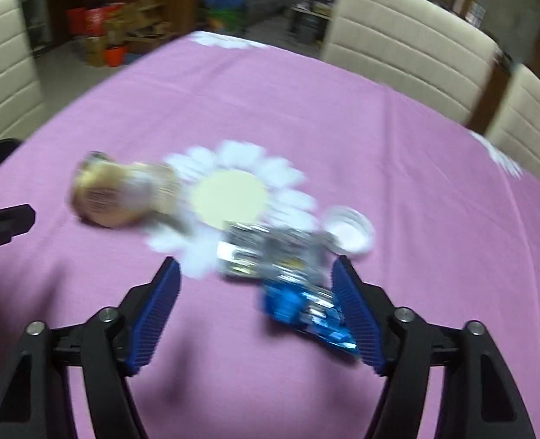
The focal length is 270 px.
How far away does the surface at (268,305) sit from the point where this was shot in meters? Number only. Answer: 0.137
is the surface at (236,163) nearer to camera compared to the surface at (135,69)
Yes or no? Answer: yes
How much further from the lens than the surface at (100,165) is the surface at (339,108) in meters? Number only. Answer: 0.178
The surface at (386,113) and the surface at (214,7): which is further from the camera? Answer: surface at (214,7)
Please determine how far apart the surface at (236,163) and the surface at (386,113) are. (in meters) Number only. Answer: 0.250
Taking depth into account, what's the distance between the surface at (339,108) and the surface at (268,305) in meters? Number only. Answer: 0.275
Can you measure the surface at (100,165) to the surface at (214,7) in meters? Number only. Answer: 2.520
